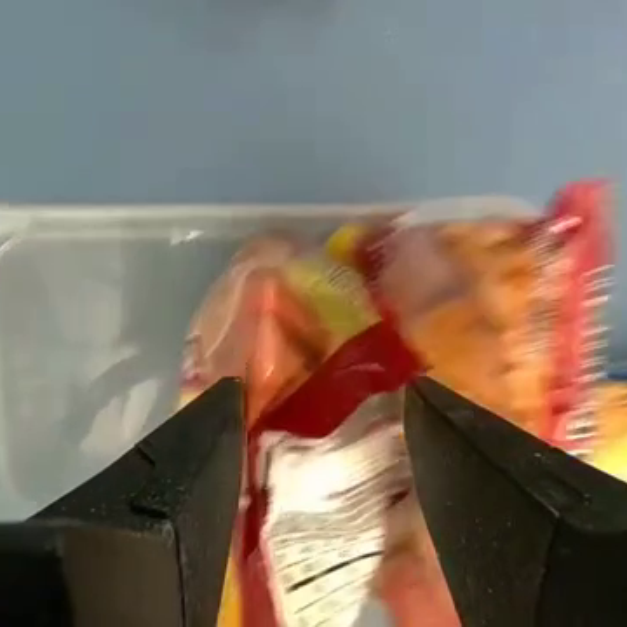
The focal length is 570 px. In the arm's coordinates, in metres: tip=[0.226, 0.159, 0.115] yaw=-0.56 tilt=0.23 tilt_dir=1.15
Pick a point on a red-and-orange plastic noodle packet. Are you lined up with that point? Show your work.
Red-and-orange plastic noodle packet: at (427, 331)
Spot straight below the gripper: (332, 392)
Gap right in the image ≈ 0.025 m
Gap up in the image ≈ 0.010 m
Image right, in the arm's axes = (cos(yaw), sin(yaw)) = (cos(-0.56), sin(-0.56)) = (0.847, -0.531)
Image up, in the arm's axes = (-sin(yaw), cos(yaw)) = (0.531, 0.847)
Move = gap right * image right + gap up * image up = 0.025 * (0.847, -0.531) + 0.010 * (0.531, 0.847) = (0.026, -0.005) m
Goal = tip + move = (0.226, 0.159) + (0.026, -0.005) = (0.252, 0.154) m
Distance to move = sqrt(0.026^2 + (-0.005)^2) = 0.026 m
Lined up (within 0.02 m)? 0.026 >= 0.02, so no
